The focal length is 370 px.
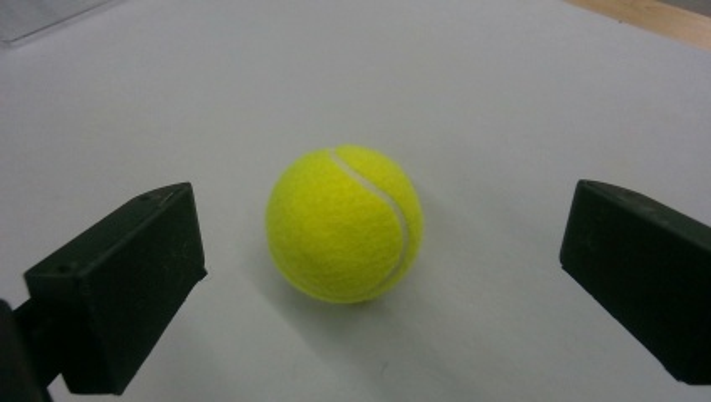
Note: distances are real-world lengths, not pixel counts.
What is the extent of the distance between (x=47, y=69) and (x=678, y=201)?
0.429 m

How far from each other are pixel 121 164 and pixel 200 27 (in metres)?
0.149

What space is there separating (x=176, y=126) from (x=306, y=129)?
86 millimetres

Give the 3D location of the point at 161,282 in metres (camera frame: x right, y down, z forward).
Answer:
(-0.039, 0.016, 0.073)

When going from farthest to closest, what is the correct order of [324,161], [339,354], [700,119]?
[700,119] → [339,354] → [324,161]

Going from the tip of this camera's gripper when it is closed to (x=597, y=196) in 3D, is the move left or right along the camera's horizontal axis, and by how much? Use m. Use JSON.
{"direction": "right", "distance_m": 0.044}

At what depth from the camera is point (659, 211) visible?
0.071 meters

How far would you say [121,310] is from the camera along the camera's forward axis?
0.203 ft

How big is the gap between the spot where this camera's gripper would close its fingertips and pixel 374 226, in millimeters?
17

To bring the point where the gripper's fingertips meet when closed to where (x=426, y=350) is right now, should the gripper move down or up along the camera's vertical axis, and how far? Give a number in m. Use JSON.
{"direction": "down", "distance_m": 0.059}

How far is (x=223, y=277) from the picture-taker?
181mm

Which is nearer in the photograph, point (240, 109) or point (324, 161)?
point (324, 161)

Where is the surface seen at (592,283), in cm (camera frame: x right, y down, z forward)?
(5.3, 1.9, 8.1)

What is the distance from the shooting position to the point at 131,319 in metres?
0.064

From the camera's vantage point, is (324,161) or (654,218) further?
(324,161)

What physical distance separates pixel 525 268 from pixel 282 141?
0.157 meters

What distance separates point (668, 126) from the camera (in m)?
0.227

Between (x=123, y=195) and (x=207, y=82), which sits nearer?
(x=123, y=195)

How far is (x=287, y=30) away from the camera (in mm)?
299

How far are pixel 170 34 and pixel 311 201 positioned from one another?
0.258m

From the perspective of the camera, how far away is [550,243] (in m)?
0.184

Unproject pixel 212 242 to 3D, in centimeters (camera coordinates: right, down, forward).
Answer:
(-7.5, 2.2, 19.2)

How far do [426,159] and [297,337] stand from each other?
123 millimetres

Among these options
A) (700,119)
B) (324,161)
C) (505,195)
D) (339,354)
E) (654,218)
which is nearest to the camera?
(654,218)

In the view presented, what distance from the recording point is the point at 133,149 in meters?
0.230

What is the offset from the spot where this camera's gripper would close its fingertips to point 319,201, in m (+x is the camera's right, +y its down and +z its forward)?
(-0.021, -0.006, 0.017)

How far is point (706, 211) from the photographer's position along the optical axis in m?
0.190
